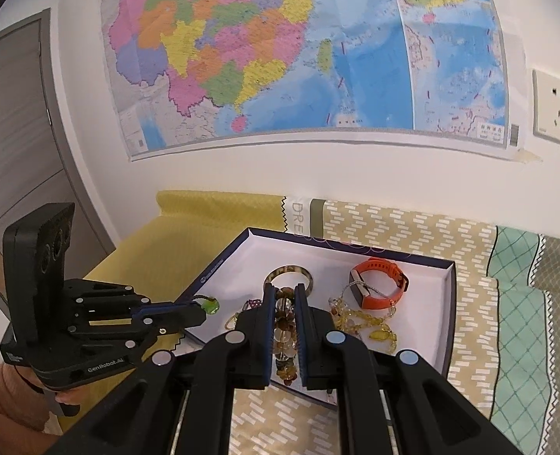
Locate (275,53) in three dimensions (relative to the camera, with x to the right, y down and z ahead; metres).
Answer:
(-0.008, -0.251, 0.278)

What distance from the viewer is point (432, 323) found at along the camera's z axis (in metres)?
0.20

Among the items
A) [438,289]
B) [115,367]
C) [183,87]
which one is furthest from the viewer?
[183,87]

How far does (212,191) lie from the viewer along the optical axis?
516mm

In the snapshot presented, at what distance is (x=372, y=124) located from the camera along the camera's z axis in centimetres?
27.7

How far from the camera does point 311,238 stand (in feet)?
1.05

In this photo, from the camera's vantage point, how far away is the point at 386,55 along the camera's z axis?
8.39 inches

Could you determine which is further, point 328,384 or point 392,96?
point 392,96

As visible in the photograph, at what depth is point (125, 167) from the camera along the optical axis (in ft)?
2.37

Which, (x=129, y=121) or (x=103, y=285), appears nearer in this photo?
(x=103, y=285)

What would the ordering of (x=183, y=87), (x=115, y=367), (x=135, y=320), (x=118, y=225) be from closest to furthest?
(x=115, y=367)
(x=135, y=320)
(x=183, y=87)
(x=118, y=225)

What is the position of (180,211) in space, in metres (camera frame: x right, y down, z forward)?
(-0.253, -0.042, 0.570)

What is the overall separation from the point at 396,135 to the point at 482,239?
188 millimetres

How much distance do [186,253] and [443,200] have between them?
0.42 metres

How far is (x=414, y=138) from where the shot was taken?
0.843ft

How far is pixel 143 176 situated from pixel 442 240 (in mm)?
801

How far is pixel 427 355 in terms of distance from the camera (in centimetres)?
17.3

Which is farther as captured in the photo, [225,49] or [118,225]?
[118,225]

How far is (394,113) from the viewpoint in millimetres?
253

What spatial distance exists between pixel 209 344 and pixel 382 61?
322 millimetres

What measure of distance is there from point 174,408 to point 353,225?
333 millimetres

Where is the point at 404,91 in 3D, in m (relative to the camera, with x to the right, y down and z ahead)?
(0.152, -0.167, 0.229)
